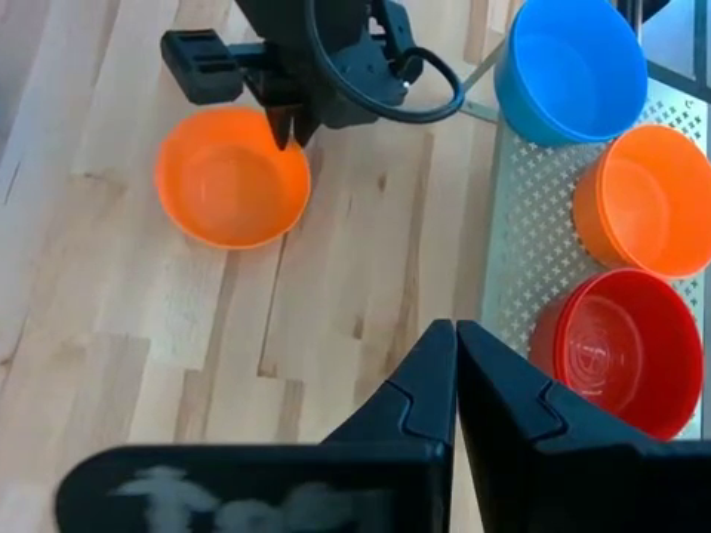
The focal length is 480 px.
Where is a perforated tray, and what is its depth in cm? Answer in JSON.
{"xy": [538, 259], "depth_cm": 37.7}
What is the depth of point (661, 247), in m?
0.41
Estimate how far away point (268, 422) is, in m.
0.42
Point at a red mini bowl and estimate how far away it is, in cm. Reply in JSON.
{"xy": [615, 339], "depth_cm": 37.6}
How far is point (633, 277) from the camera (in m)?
0.34
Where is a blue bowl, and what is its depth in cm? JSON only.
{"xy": [572, 65], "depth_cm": 39.5}
